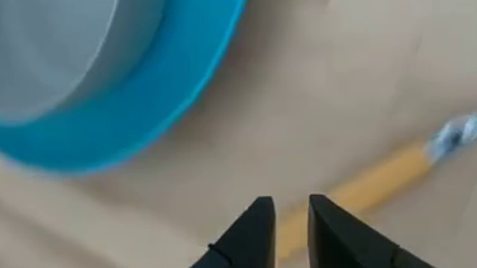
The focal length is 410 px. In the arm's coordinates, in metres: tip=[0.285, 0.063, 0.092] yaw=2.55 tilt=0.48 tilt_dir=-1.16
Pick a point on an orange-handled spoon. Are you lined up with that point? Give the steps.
Orange-handled spoon: at (381, 181)
Going straight down, the gripper lands at: (355, 159)
Error right in the image ~ 0.014 m
Error up in the image ~ -0.009 m
Image right, in the arm's axes = (cos(yaw), sin(yaw)) = (cos(2.55), sin(2.55)) = (-0.830, 0.558)
Image up, in the arm's axes = (-sin(yaw), cos(yaw)) = (-0.558, -0.830)
Move = error right * image right + error up * image up = 0.014 * (-0.830, 0.558) + (-0.009) * (-0.558, -0.830) = (-0.007, 0.015) m
New position = tip + move = (0.285, 0.063) + (-0.007, 0.015) = (0.278, 0.078) m
Length of the move = sqrt((-0.007)**2 + 0.015**2) = 0.017 m
Lined up (within 0.02 m)? 0.017 < 0.02, so yes
